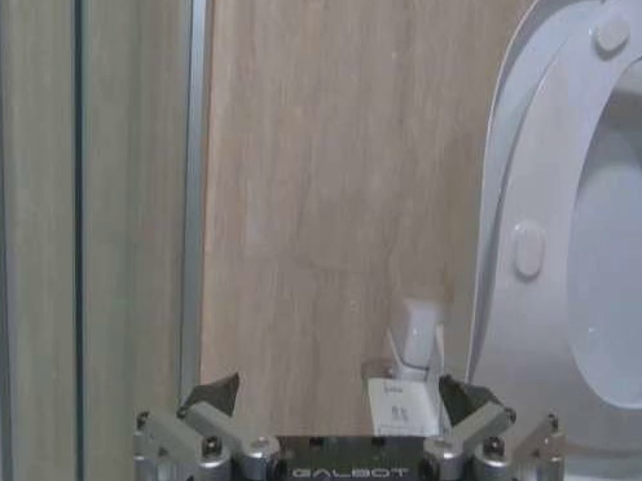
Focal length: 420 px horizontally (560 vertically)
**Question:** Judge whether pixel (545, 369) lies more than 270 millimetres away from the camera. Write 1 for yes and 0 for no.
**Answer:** 1

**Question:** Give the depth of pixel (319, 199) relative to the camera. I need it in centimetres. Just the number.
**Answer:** 70.6

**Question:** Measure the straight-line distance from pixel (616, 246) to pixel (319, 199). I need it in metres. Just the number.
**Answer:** 0.417

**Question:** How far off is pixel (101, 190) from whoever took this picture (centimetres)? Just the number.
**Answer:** 52.1

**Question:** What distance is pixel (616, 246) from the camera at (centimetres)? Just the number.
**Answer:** 48.2

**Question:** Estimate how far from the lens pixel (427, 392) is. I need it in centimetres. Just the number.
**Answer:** 62.0

